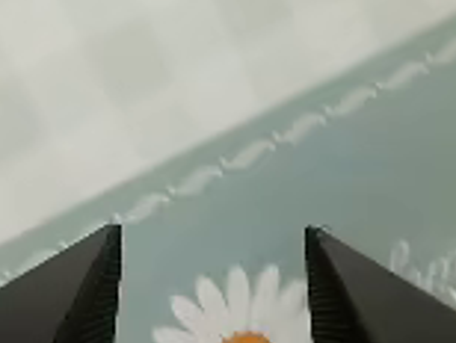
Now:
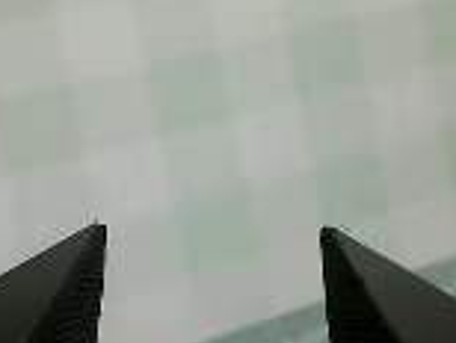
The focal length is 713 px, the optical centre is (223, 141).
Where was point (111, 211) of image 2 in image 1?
[21, 57]
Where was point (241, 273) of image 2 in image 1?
[156, 97]
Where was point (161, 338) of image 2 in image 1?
[91, 166]
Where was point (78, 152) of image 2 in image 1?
out of view
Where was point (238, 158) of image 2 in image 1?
out of view
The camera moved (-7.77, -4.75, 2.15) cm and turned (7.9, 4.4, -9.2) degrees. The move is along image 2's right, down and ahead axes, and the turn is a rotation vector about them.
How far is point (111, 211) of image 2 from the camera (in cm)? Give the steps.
Same point in image 1: (21, 57)
Lens distortion: small
With the camera's turn undone = (21, 57) rotated by (-7.9, -4.4, 9.2) degrees = (-29, 118)
Shift in x = -29 - 111 = -140 px
Pixels from centre = -29 - 223 = -252 px
Depth = (focal length × move right - pixels from centre × move ahead) / shift = (713 × (-7.77) - (-252) × 2.15) / (-140) = (-5540.01 - (-541.8)) / (-140) = -4998.21 / (-140) = 35.7 cm
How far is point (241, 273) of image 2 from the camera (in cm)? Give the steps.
Same point in image 1: (156, 97)
Lens distortion: small
With the camera's turn undone = (156, 97) rotated by (-7.9, -4.4, 9.2) degrees = (100, 180)
Shift in x = 100 - 241 = -141 px
Pixels from centre = 100 - 223 = -123 px
Depth = (focal length × move right - pixels from centre × move ahead) / shift = (713 × (-7.77) - (-123) × 2.15) / (-141) = (-5540.01 - (-264.45)) / (-141) = -5275.56 / (-141) = 37.4 cm
